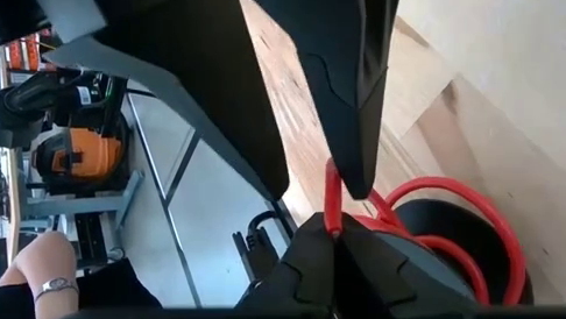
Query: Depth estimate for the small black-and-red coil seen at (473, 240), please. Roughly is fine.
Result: about 6 in
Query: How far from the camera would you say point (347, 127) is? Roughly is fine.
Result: about 4 in
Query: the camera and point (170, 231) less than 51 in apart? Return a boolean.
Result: false
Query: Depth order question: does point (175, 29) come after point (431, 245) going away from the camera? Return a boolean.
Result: false
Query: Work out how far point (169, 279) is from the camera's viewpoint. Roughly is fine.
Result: about 95 in
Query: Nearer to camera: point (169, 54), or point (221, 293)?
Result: point (169, 54)
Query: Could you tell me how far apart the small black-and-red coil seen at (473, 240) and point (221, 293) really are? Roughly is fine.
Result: about 74 in
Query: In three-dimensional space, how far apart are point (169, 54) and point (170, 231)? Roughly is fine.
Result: about 95 in
